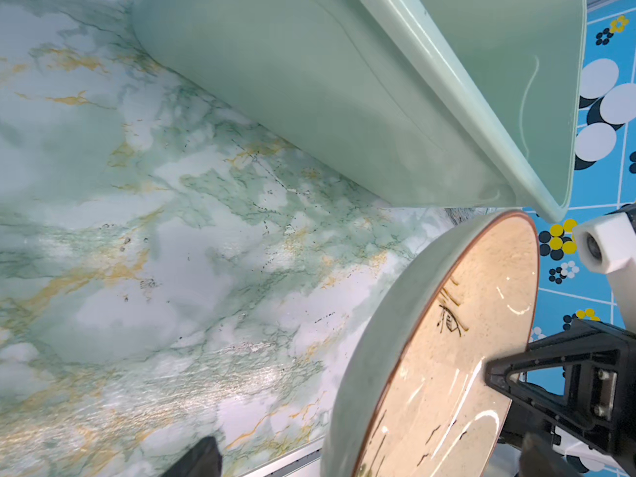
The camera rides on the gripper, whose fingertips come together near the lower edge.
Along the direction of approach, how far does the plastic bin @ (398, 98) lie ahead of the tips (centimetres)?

14.5 cm

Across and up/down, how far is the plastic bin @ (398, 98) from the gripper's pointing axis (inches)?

right: 0.8 in / up: 3.3 in

